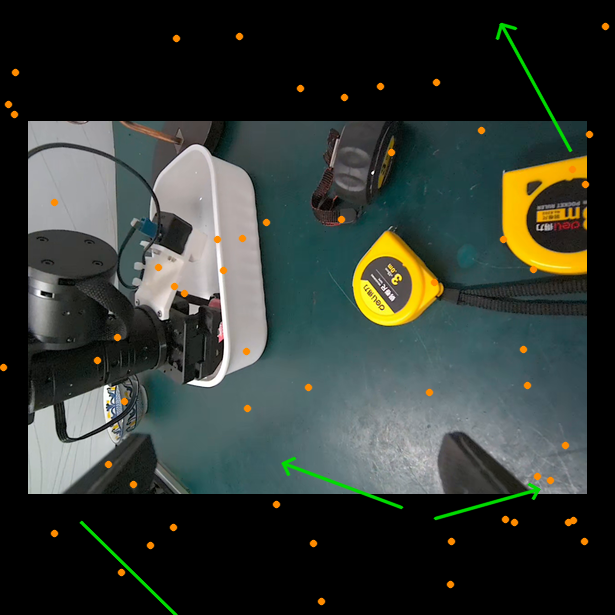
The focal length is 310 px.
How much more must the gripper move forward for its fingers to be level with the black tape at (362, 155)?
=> Roughly 153 mm ahead of the tips.
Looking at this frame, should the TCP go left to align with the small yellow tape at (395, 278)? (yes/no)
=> no
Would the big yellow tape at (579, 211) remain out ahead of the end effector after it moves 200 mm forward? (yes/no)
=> no
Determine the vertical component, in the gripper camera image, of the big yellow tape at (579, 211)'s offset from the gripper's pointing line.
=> Around 49 mm up, I think.
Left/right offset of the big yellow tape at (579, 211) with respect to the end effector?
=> 144 mm right, more or less.
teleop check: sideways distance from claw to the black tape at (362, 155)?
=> Roughly 48 mm right for the black tape at (362, 155).
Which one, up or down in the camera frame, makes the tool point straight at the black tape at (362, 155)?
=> Camera frame says up.
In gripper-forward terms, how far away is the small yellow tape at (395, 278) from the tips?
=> 136 mm ahead.
